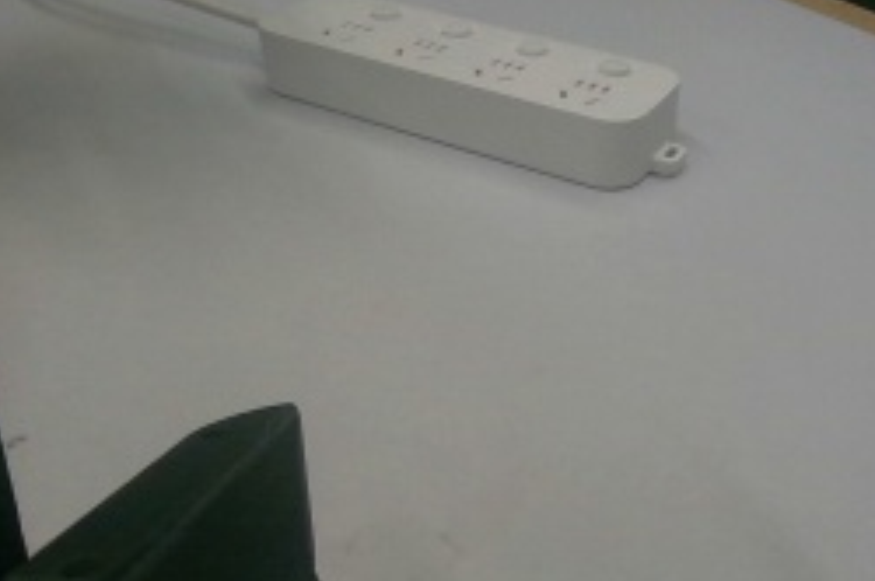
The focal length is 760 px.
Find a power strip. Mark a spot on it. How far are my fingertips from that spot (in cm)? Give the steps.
Where the fingertips would meet: pixel (615, 432), depth ≈ 11.2 cm
Power strip: pixel (554, 106), depth ≈ 30.8 cm
Forward = object depth - fingertip depth = 30.8 - 11.2 = 19.6 cm
Right of the fingertips ≈ -0.9 cm
Down from the fingertips ≈ -12.0 cm
Straight-line distance = √(forward² + right² + down²) = √(19.6² + (-0.9)² + (-12.0)²) = 23.0 cm
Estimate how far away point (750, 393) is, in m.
0.236
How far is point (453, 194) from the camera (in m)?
0.313
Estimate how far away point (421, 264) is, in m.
0.275
